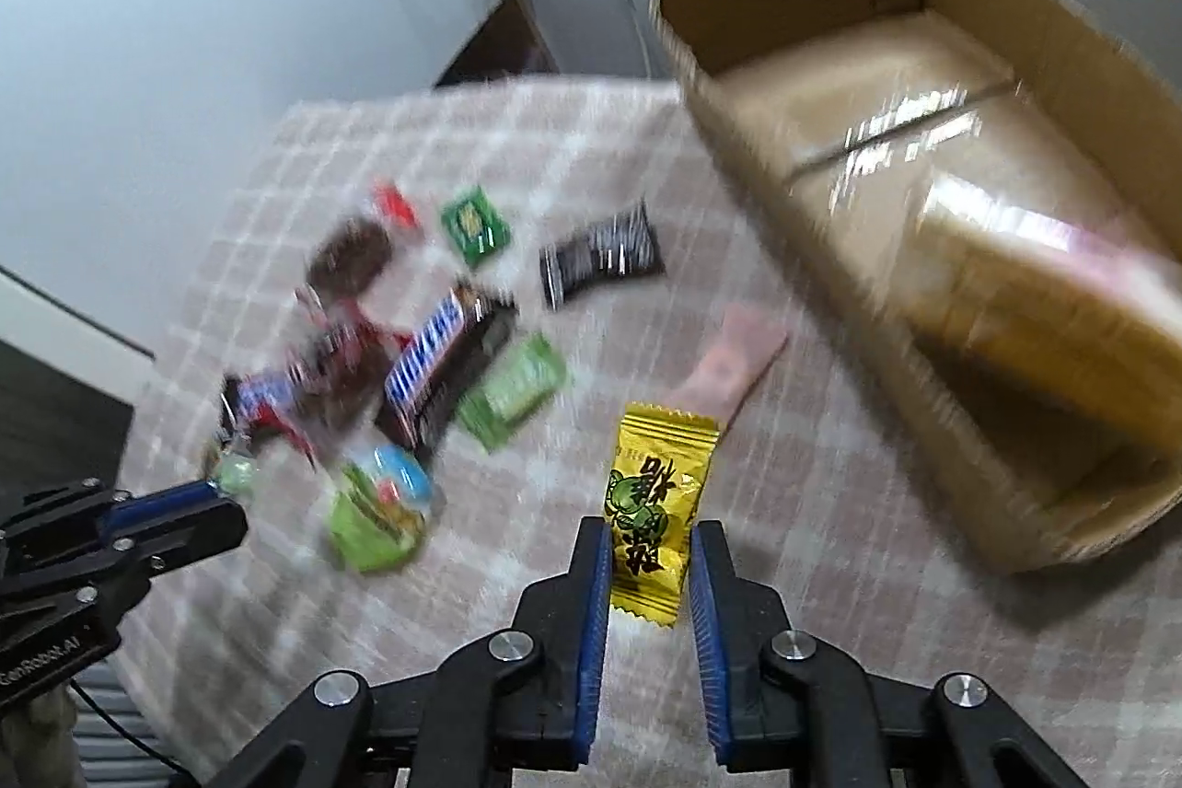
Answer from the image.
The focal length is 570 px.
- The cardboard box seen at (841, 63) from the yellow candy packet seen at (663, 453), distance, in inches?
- 8.6 inches
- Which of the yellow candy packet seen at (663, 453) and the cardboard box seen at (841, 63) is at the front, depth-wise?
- the yellow candy packet
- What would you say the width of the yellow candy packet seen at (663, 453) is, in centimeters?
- 2.0 centimeters
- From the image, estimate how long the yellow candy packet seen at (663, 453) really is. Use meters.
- 0.046 meters
